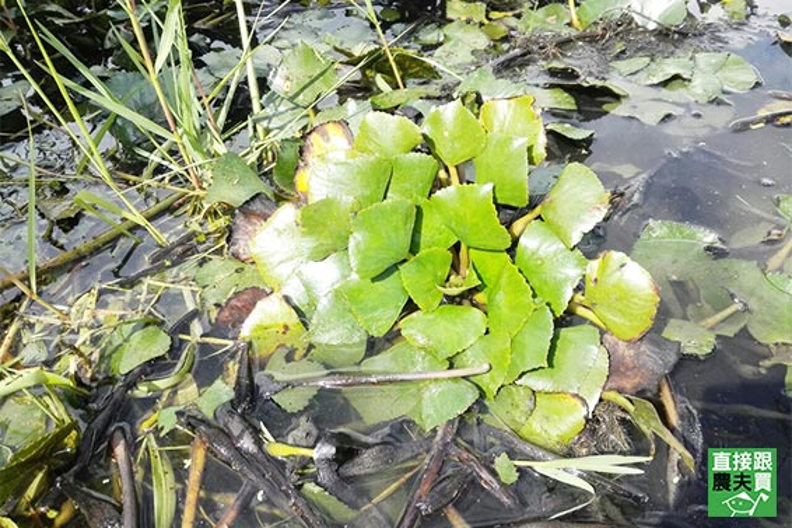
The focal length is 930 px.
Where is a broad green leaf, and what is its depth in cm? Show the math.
Pixel: (549, 265)
Endpoints: (531, 223), (568, 303)
Apparent size = sqrt((568 - 531)^2 + (303 - 223)^2) = 88 px
Actual size ≈ 7.1 cm
Distance = focal length * actual size / apparent size = 930 * 7.1 / 88 = 75.0 cm
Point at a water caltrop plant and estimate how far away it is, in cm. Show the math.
Pixel: (444, 271)
Endpoints: (265, 223), (648, 327)
Apparent size = sqrt((648 - 265)^2 + (327 - 223)^2) = 397 px
Actual size ≈ 32.6 cm
Distance = focal length * actual size / apparent size = 930 * 32.6 / 397 = 76.4 cm
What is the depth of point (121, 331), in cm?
85.0
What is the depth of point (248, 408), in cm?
79.0
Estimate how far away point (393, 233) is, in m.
0.744
